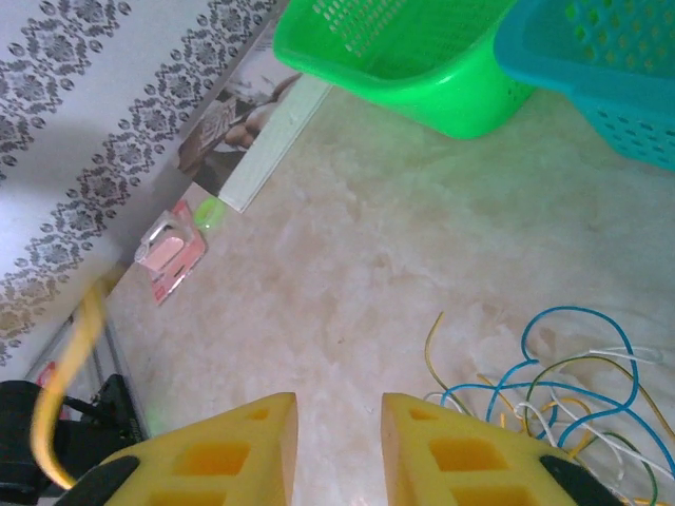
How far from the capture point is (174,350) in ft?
1.425

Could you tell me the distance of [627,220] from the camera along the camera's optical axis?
0.233 metres

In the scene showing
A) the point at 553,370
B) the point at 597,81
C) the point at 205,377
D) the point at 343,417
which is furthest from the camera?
the point at 205,377

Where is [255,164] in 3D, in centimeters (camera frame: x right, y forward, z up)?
(-9.0, 45.5, 10.2)

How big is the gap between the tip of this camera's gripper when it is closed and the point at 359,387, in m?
0.202

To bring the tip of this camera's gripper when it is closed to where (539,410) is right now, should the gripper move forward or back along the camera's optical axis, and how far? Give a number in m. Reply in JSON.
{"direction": "forward", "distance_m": 0.124}

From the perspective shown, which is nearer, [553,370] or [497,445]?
[497,445]

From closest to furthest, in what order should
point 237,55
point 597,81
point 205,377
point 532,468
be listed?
point 532,468 < point 597,81 < point 205,377 < point 237,55

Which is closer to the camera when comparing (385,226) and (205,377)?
(385,226)

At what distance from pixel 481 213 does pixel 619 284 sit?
0.097m

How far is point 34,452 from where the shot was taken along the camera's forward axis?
316 millimetres

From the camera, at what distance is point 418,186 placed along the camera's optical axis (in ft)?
1.101

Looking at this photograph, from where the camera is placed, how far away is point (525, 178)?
28.1cm

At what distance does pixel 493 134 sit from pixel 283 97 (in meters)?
0.236

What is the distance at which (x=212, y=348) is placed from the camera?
39.9 centimetres

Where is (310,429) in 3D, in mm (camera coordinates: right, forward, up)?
(-19, 295, -123)

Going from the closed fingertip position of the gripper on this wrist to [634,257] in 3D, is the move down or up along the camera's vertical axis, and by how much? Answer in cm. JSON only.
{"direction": "up", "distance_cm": 3.5}

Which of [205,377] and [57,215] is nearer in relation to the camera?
[205,377]

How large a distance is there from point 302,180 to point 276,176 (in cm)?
4.5

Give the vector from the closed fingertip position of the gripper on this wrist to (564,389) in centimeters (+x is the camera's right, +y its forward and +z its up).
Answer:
(11.8, 12.2, -3.4)

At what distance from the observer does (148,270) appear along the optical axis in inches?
21.57

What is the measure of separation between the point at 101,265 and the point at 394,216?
0.502 m

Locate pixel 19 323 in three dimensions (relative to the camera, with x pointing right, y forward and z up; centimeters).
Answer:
(-46.2, 59.6, -9.5)

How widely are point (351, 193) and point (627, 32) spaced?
0.726 feet

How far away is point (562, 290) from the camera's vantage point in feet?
0.777

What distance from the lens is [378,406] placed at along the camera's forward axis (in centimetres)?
27.3

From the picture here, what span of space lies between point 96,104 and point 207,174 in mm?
206
